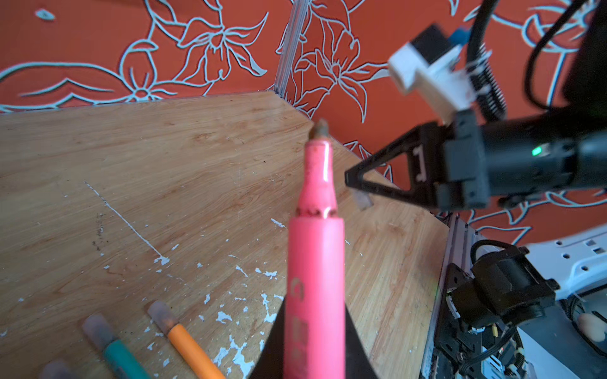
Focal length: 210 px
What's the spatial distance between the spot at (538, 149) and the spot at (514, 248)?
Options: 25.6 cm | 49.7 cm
25.6 cm
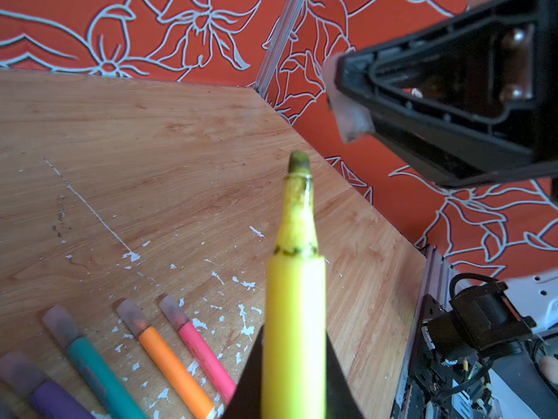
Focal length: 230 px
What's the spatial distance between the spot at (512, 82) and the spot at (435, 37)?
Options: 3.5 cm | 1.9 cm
3.5 cm
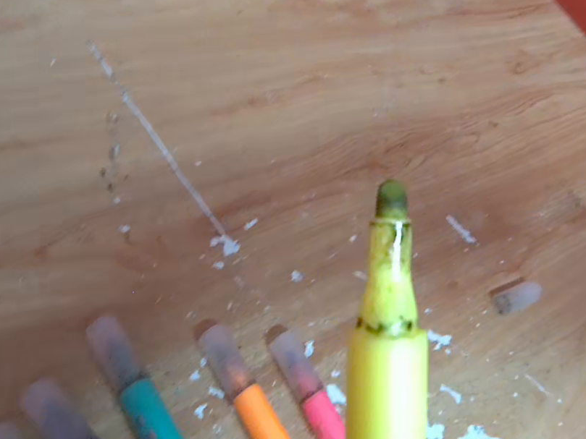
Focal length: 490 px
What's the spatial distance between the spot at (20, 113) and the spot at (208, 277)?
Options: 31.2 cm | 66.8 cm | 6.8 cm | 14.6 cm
14.6 cm
